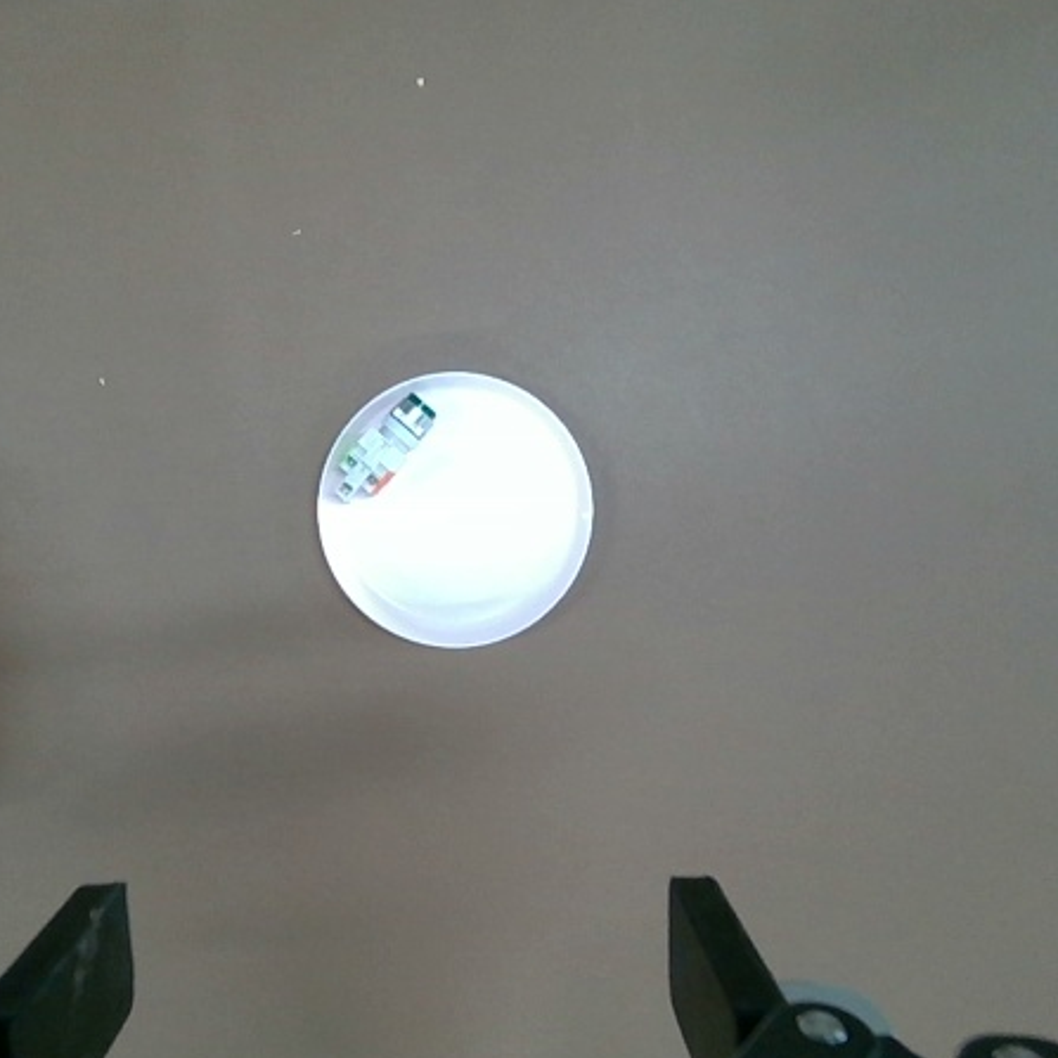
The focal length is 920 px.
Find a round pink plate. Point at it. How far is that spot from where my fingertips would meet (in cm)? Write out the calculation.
Where the fingertips would meet: pixel (399, 898), depth ~ 16.4 cm
Round pink plate: pixel (479, 550), depth ~ 62.9 cm
Ahead = object depth - fingertip depth = 62.9 - 16.4 = 46.5 cm
Right of the fingertips ~ 2.4 cm
Down from the fingertips ~ -7.0 cm
Total distance = sqrt(ahead**2 + right**2 + down**2) = sqrt(46.5**2 + 2.4**2 + (-7.0)**2) = 47.1 cm
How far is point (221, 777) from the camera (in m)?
0.65
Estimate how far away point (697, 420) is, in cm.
62.3
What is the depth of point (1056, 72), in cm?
59.9
